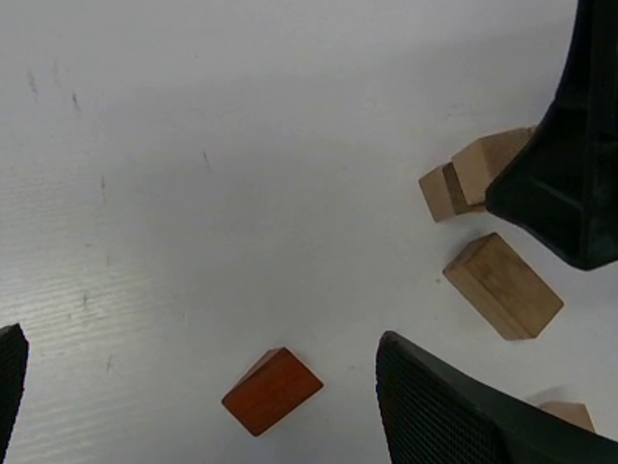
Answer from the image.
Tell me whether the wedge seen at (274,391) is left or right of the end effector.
Easy: right.
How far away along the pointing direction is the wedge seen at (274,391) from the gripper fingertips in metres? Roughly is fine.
0.08 m more.
